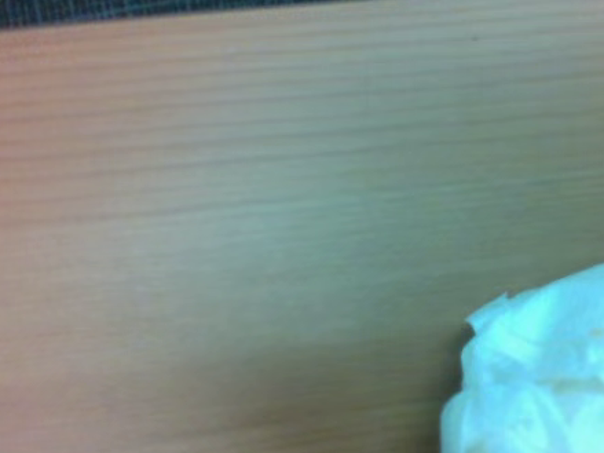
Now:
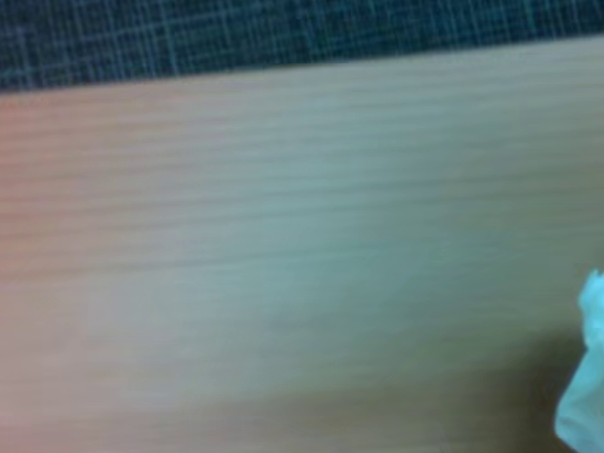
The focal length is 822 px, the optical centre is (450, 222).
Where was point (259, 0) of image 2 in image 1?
out of view
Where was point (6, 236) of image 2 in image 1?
out of view
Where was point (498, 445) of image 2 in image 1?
hidden
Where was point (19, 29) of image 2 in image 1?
out of view
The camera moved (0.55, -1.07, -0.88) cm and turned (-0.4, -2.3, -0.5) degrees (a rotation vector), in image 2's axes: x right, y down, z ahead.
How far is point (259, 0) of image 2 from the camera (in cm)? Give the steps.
In image 1: out of view, so can't triangulate
Estimated depth ≈ 59.0 cm
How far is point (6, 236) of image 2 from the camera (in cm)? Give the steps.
In image 1: out of view, so can't triangulate
Estimated depth ≈ 15.7 cm
